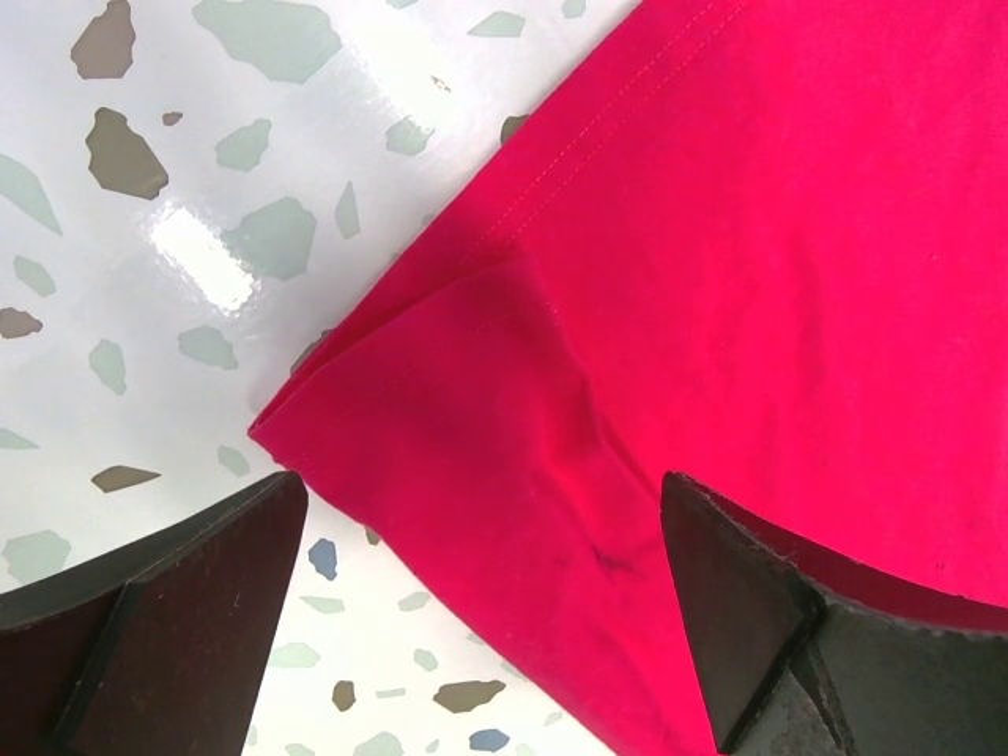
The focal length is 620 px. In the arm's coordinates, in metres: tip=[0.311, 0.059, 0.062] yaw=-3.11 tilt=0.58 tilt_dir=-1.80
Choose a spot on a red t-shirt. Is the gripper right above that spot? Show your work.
Red t-shirt: pixel (520, 427)
Going straight down, the gripper lands at: (460, 415)
Error right in the picture ≈ 0.020 m
Error up in the picture ≈ -0.005 m
Picture right, in the arm's axes = (cos(yaw), sin(yaw)) = (cos(-3.11), sin(-3.11)) = (-1.000, -0.032)
Picture up, in the arm's axes = (-sin(yaw), cos(yaw)) = (0.032, -1.000)
Move = error right · picture right + error up · picture up = 0.020 · (-1.000, -0.032) + (-0.005) · (0.032, -1.000) = (-0.020, 0.004) m
Target = tip + move = (0.311, 0.059) + (-0.020, 0.004) = (0.291, 0.063) m
Length of the move = √((-0.020)² + 0.004²) = 0.02040 m
Lined up (within 0.02 m)? 0.02040 ≥ 0.02, so no
